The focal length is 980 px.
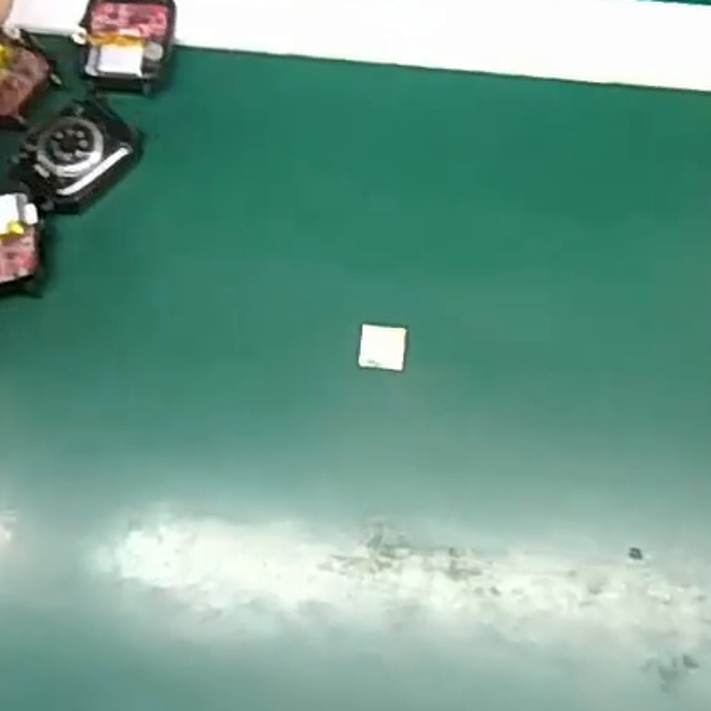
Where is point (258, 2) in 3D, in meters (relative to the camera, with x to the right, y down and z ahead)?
(-0.040, -0.148, 0.405)

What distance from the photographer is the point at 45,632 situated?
34.5 centimetres

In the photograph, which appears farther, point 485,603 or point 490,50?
point 490,50

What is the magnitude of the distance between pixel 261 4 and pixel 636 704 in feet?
0.994

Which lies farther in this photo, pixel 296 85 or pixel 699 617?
pixel 296 85

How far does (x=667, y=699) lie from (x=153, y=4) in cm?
32.7

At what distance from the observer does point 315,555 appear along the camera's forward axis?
34.0 cm

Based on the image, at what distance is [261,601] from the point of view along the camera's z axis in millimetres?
339

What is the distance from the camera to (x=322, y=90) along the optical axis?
39.6cm

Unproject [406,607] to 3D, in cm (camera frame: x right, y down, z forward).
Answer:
(1.8, 8.5, 33.6)

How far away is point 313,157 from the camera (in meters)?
0.397

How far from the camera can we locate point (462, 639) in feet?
1.091

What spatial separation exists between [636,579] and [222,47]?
0.260m

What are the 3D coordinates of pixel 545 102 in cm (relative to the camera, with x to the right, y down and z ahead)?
(7.8, -10.4, 39.2)

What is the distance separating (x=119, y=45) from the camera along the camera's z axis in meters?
0.398

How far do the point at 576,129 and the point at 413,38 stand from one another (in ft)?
0.256

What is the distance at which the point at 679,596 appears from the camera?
12.96 inches

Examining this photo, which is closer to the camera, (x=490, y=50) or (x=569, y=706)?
(x=569, y=706)

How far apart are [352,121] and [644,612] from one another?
0.712 ft

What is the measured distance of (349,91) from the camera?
0.396 metres

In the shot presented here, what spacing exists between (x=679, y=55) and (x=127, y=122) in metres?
0.226
